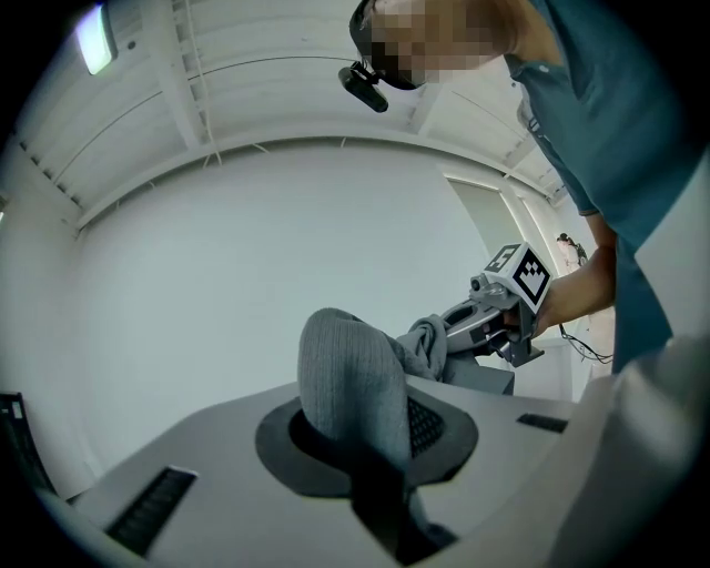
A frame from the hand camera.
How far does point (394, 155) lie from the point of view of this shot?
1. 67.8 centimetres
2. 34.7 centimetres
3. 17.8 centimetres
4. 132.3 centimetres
4
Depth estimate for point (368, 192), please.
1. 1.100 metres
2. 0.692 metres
1
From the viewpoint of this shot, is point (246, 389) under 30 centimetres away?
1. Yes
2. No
2
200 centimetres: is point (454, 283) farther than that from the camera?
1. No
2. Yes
1
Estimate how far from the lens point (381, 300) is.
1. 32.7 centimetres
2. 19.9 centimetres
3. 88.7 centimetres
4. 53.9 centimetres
3
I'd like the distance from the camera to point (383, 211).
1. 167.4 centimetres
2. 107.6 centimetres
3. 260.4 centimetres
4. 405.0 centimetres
2
